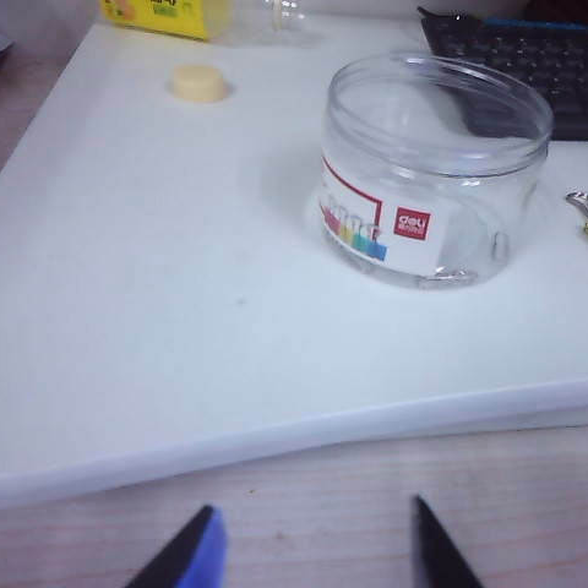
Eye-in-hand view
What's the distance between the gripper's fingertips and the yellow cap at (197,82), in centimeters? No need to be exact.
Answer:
About 33cm straight-line.
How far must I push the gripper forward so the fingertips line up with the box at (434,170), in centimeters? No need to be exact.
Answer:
14cm from the fingertips.
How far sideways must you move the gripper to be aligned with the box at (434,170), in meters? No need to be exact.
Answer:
Probably 0.03m to the right.
